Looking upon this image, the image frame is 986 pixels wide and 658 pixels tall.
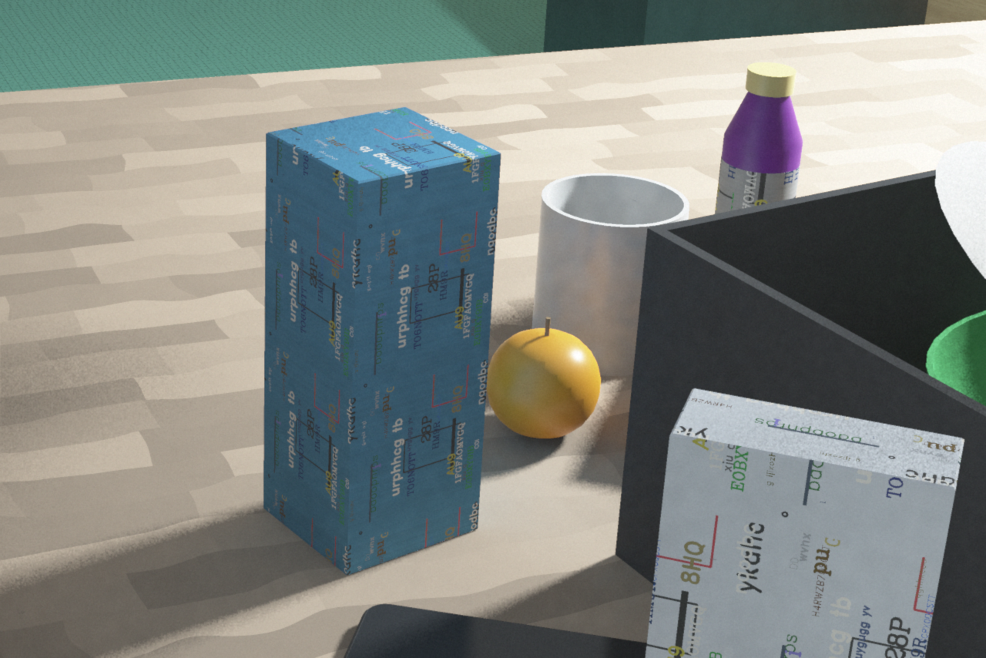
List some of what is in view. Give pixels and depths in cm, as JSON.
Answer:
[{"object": "box", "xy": [377, 332], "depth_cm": 83.2}]

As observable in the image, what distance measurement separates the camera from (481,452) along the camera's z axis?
2.962ft

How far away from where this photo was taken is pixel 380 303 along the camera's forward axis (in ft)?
2.715

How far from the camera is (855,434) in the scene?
0.638m

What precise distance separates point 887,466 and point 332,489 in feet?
1.065

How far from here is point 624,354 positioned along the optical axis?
1.081 meters

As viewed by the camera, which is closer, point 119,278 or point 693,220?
point 693,220

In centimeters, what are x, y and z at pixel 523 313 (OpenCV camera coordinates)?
(1.9, -0.9, 115.8)

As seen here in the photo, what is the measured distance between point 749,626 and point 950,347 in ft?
1.058

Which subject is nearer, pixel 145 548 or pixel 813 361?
pixel 813 361

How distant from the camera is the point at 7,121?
4.671ft

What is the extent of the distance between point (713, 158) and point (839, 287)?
53.6 centimetres

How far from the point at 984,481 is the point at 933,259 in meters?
0.272

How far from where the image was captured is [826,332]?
2.462 feet

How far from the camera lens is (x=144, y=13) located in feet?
13.653

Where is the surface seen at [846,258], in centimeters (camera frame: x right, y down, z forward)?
(17.1, -3.4, 91.0)

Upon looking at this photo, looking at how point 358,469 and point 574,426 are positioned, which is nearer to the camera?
point 358,469

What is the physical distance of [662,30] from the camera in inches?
131.88
